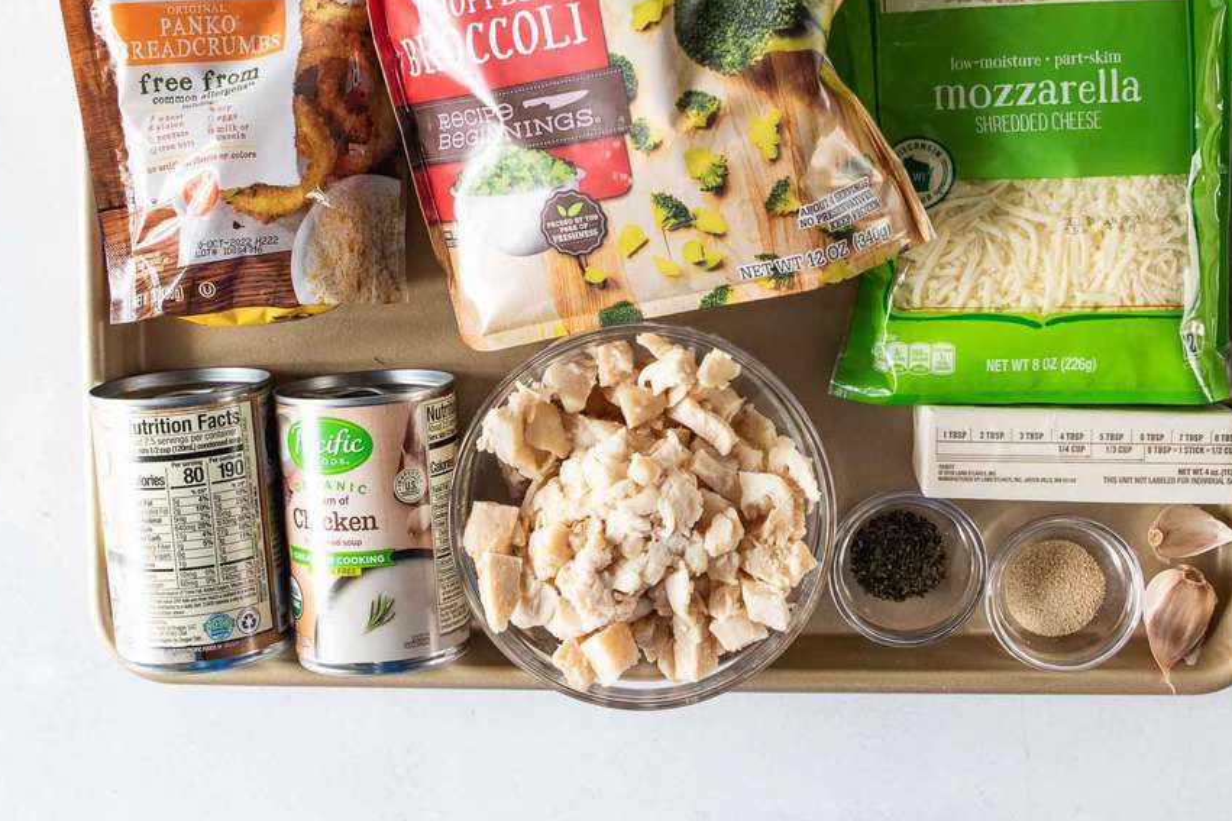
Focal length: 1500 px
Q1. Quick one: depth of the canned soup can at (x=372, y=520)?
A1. 52.2 cm

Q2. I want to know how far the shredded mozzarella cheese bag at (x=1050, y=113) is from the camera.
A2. 53.5 cm

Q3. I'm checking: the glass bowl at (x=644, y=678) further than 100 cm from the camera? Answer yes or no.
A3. no

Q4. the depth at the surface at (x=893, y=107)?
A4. 54.2 cm

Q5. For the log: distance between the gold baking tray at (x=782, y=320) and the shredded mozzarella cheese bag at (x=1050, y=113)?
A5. 12.4 cm

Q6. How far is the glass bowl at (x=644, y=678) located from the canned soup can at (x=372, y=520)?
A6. 11.0 cm

